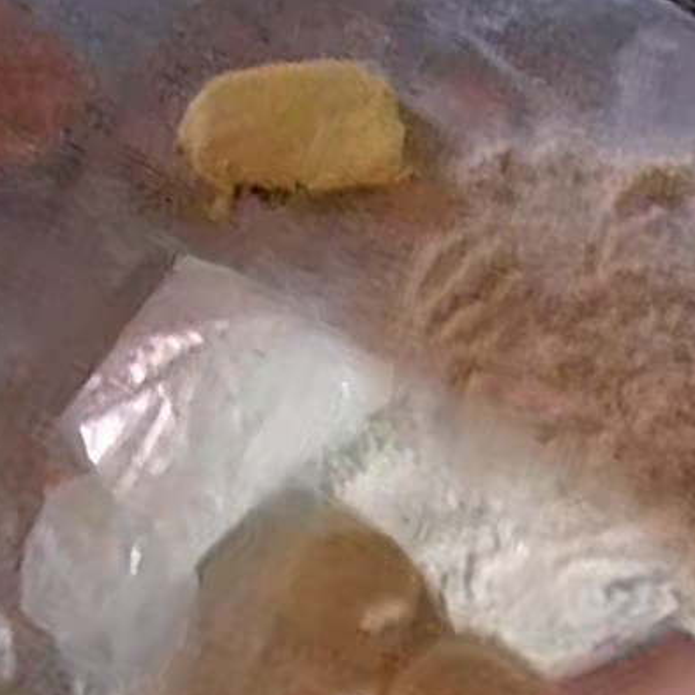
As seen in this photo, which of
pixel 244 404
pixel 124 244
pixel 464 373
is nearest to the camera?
pixel 244 404

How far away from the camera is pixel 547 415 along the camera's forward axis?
58.6 cm

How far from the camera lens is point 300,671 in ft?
1.695

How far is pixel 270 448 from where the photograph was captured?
543mm

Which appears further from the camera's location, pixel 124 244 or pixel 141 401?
pixel 124 244

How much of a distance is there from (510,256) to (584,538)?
16.5 centimetres

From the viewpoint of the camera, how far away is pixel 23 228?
678 mm

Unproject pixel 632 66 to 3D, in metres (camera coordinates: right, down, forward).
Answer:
(0.173, -0.171, 0.728)

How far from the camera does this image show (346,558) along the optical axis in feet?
1.776

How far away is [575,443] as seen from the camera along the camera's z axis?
57.7 cm

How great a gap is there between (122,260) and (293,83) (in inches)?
5.49

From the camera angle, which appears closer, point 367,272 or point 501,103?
point 367,272

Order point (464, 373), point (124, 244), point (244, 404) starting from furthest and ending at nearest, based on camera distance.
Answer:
1. point (124, 244)
2. point (464, 373)
3. point (244, 404)

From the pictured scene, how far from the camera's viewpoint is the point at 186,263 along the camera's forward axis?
61.7cm

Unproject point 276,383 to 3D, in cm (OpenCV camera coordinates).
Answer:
(-3.2, 1.6, 54.2)

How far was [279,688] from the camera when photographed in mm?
513

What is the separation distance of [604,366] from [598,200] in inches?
4.44

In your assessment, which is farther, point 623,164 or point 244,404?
point 623,164

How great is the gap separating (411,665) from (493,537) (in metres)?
0.072

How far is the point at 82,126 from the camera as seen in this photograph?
0.697 m

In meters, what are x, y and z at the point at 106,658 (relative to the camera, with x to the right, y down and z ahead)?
(-0.095, 0.123, 0.475)

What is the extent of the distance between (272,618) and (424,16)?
1.357 ft

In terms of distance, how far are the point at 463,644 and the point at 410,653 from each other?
0.079 feet
